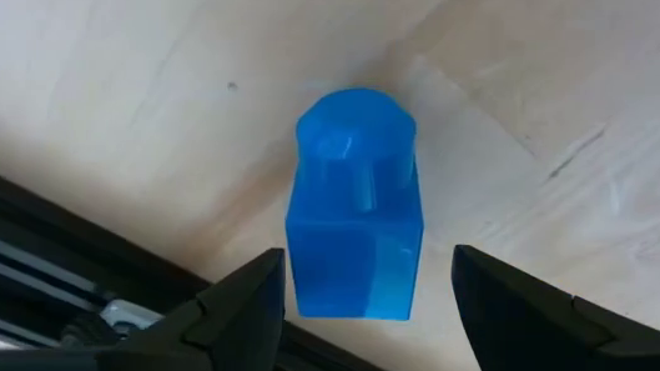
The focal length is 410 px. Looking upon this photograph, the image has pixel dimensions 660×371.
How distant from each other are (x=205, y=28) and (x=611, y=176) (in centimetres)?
11.8

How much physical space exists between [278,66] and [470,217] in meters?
0.078

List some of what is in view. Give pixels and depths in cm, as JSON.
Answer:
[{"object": "blue brick", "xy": [354, 230], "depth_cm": 9.4}]

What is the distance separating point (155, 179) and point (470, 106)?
100 millimetres

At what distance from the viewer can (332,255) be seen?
98 mm

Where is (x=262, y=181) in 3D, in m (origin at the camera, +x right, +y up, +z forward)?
(-0.022, 0.001, 0.130)

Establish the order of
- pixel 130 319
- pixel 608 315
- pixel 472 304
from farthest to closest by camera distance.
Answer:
pixel 130 319 > pixel 472 304 > pixel 608 315

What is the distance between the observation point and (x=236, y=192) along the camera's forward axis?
5.30 inches

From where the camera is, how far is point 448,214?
5.24 inches

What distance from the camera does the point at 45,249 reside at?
0.442 feet

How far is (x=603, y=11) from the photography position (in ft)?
0.281

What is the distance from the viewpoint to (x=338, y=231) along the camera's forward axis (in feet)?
0.311

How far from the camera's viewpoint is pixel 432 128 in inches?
4.33

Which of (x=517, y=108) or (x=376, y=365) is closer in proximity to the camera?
(x=517, y=108)

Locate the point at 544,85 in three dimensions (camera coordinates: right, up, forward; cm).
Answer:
(5.2, 2.4, 9.9)

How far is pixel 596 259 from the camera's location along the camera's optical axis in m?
0.142

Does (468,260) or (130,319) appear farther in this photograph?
(130,319)

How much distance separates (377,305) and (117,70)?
0.301ft
